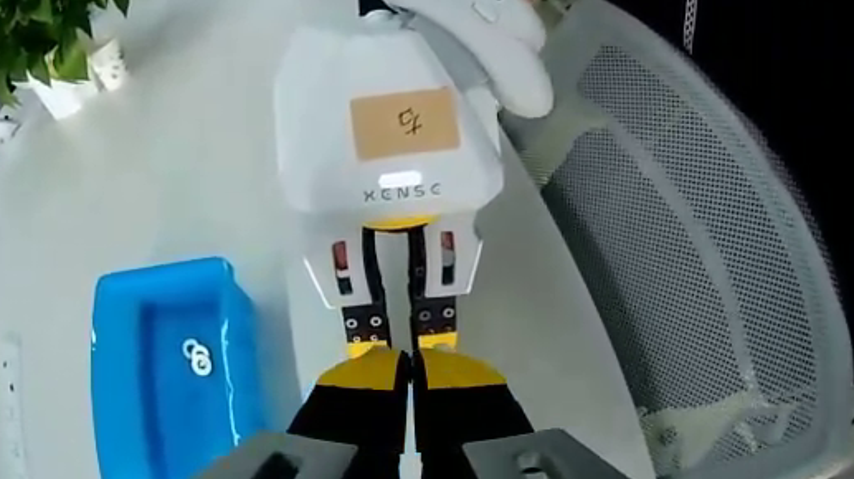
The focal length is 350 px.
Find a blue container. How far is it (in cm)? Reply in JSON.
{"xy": [175, 355], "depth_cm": 19.4}
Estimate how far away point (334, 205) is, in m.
0.088
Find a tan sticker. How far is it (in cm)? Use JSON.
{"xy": [395, 124], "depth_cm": 8.3}
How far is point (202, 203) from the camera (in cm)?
27.6
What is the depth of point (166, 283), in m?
0.190
